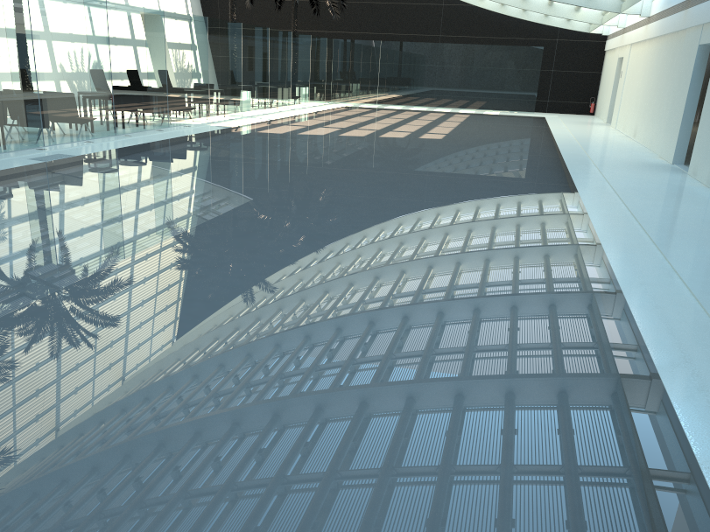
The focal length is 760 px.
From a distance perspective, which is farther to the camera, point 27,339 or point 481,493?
point 27,339

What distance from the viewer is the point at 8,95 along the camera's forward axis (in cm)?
1380

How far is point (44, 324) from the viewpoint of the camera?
5.11 meters

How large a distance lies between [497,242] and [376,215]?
1820mm

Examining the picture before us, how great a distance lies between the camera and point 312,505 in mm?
3042

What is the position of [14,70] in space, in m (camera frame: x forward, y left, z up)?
(13.96, 5.91, 3.32)

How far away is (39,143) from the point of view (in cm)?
1475

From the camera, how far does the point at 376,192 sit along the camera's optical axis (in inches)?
455

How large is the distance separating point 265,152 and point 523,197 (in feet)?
20.3

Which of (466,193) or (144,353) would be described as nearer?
(144,353)

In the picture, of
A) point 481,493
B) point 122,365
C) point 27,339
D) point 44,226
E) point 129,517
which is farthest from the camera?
point 44,226

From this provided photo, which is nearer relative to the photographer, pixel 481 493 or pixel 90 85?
pixel 481 493

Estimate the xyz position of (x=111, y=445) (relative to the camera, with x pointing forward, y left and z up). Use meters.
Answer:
(3.46, 1.14, -0.83)

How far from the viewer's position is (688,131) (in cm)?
1692

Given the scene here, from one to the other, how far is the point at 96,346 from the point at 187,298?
119 centimetres

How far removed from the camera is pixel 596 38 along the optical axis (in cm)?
3627

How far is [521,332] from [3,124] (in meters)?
11.3

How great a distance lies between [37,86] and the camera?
48.0ft

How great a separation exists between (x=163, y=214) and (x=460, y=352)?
204 inches

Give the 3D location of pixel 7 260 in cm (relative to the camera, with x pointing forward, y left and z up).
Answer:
(672, 304, 5)

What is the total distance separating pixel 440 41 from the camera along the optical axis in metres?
37.6

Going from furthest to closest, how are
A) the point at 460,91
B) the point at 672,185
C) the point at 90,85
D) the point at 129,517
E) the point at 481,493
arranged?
the point at 460,91 > the point at 90,85 > the point at 672,185 > the point at 481,493 > the point at 129,517

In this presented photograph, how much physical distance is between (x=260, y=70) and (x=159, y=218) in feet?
63.2
